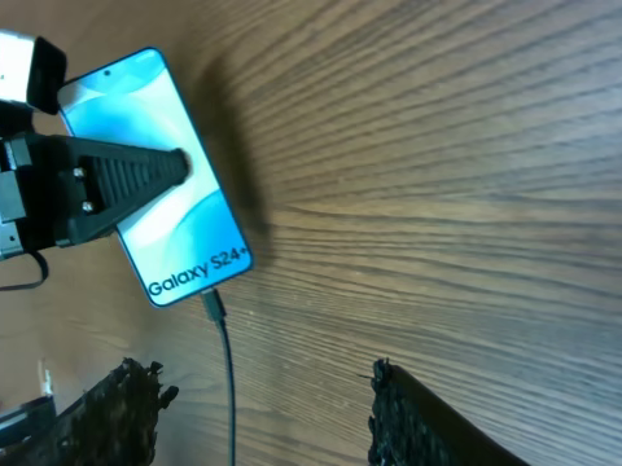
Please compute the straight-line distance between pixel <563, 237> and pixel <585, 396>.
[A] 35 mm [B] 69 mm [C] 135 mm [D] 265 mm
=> [B] 69 mm
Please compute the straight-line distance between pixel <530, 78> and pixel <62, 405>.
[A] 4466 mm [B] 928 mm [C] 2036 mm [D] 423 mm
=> [B] 928 mm
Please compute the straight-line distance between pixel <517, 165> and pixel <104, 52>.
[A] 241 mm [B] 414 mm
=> [B] 414 mm
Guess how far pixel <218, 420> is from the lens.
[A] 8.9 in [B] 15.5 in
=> [B] 15.5 in
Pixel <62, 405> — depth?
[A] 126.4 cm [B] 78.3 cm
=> [B] 78.3 cm
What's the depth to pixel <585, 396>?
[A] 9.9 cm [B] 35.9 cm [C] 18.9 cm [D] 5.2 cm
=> [C] 18.9 cm
